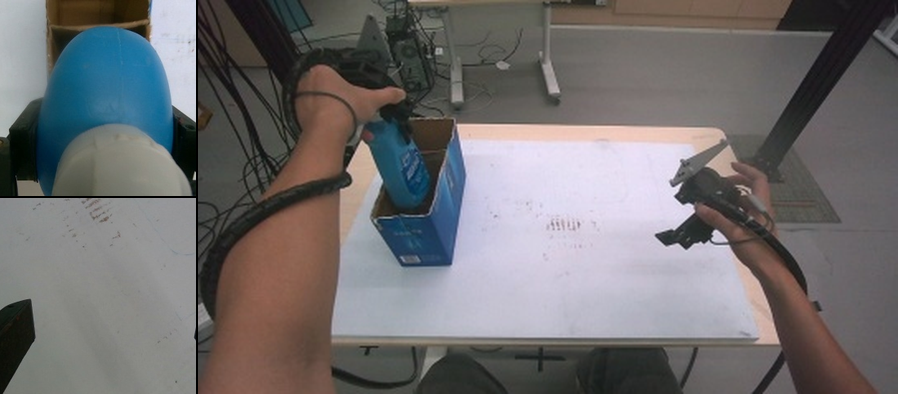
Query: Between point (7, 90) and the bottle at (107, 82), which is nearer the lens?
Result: the bottle at (107, 82)
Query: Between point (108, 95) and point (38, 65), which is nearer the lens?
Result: point (108, 95)
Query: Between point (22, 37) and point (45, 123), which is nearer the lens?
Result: point (45, 123)
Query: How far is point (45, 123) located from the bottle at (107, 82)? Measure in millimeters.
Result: 32 millimeters
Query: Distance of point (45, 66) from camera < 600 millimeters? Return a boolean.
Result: true
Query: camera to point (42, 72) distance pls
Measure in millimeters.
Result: 336 millimeters
